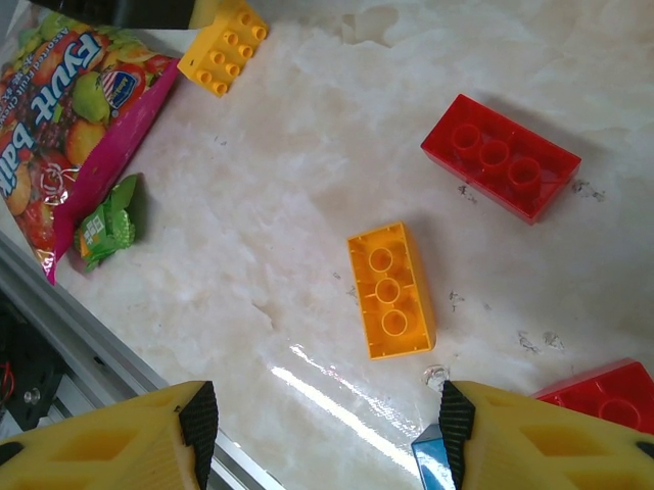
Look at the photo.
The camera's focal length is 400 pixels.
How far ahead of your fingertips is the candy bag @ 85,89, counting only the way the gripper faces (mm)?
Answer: Around 276 mm
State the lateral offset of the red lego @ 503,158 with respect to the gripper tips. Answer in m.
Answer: Right by 0.083 m
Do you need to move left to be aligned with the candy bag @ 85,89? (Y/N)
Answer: Y
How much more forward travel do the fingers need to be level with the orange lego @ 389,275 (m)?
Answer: Around 0.109 m
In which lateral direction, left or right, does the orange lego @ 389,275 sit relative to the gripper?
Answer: Right
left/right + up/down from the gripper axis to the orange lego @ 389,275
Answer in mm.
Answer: Right by 31 mm, then down by 28 mm
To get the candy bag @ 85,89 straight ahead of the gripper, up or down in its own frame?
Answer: Up
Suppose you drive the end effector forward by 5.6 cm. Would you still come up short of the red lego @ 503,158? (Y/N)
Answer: Y
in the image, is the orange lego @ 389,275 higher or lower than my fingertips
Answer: Higher
